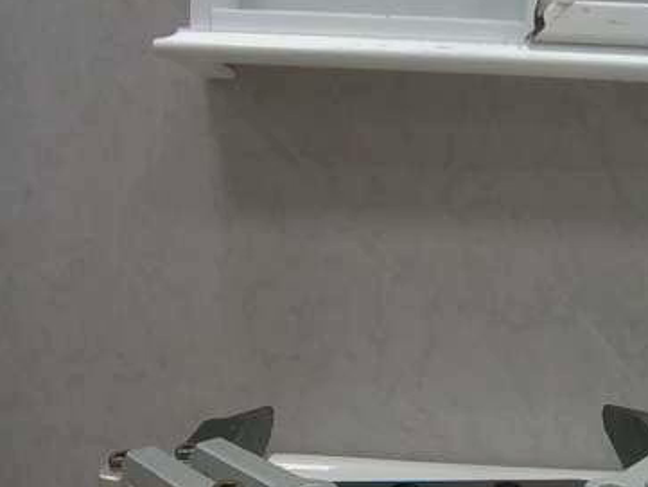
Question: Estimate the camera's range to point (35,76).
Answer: 707 mm from the camera.

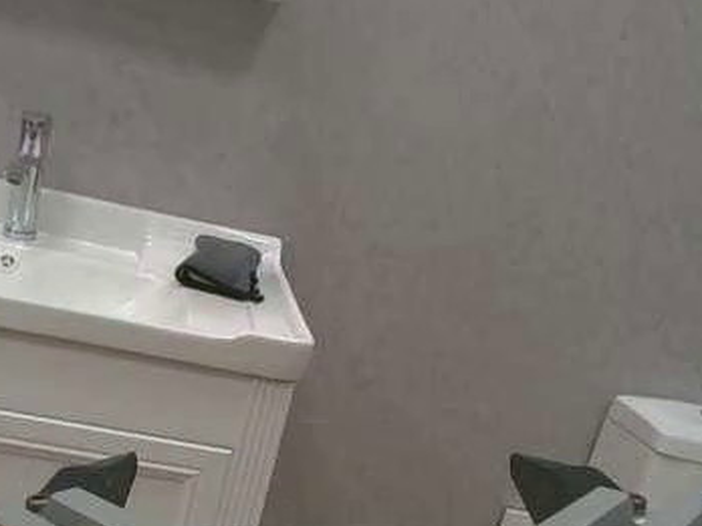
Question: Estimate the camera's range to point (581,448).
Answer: 1467 mm from the camera.

